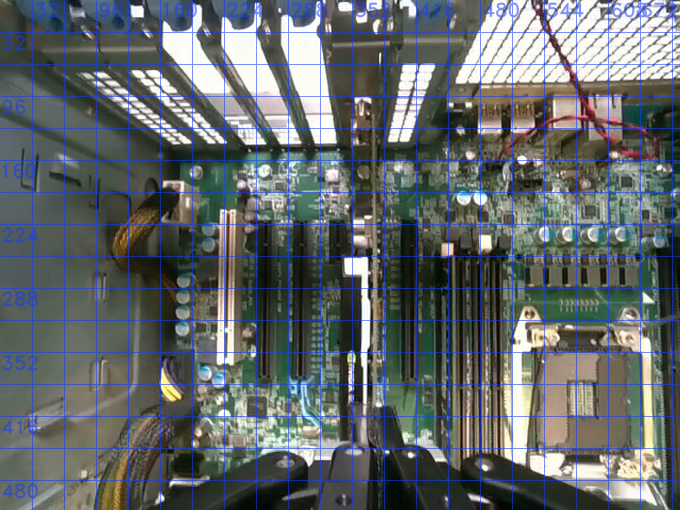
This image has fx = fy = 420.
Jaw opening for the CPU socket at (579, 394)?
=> 4.8 centimetres
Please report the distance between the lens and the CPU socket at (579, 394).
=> 22.9 centimetres
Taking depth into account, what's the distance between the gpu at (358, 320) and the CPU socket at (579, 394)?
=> 14.6 centimetres
